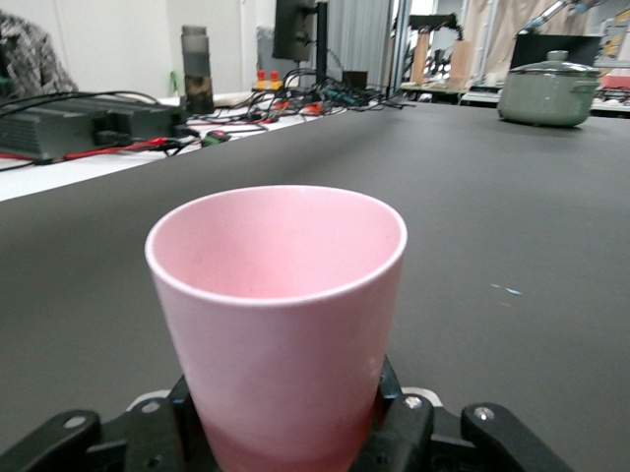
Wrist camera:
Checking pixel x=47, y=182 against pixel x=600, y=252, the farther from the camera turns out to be pixel x=47, y=182.
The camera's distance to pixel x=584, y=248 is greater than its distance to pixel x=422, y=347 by 120 mm.
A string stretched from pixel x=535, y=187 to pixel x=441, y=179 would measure 116 mm.
